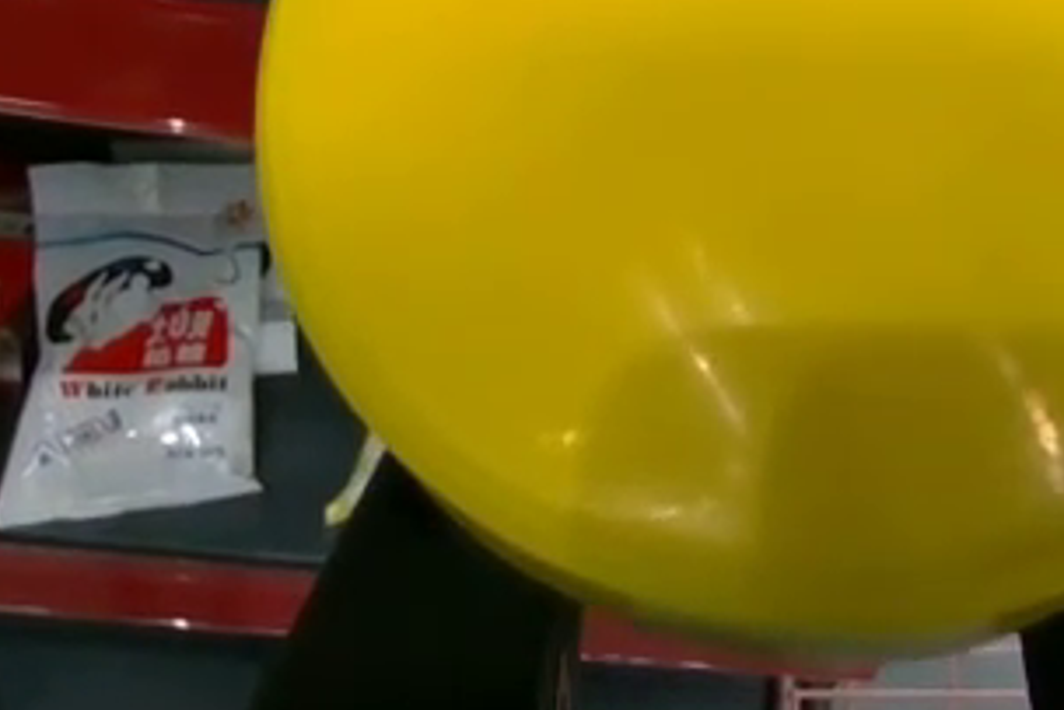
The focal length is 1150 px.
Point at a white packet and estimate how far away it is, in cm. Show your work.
Position in the image: (134, 438)
Opposite edges: (126, 169), (126, 512)
Size in the image = 512 - 169 = 343 px
Physical size ~ 21.1 cm
Depth = focal length * physical size / size in the image = 1150 * 21.1 / 343 = 70.7 cm
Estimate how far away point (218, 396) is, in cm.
66.4
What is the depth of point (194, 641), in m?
0.99
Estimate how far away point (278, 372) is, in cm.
69.3
